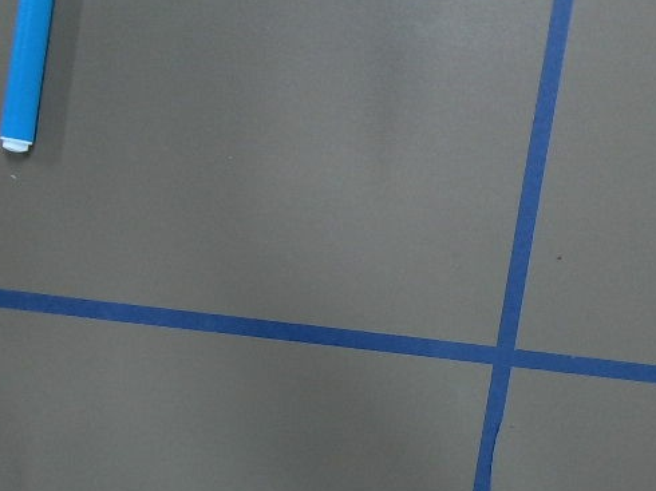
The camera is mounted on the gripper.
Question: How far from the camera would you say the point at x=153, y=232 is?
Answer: Its depth is about 32.7 centimeters.

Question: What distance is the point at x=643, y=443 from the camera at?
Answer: It's about 33.5 centimeters away.

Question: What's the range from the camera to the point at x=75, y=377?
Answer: The camera is 33.5 centimeters from the point at x=75, y=377.

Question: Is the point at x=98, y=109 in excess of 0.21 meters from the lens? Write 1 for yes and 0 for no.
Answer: 1

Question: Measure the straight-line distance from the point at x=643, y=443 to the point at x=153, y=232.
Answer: 29.1 centimeters or so.

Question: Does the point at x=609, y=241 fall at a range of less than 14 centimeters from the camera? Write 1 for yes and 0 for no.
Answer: 0

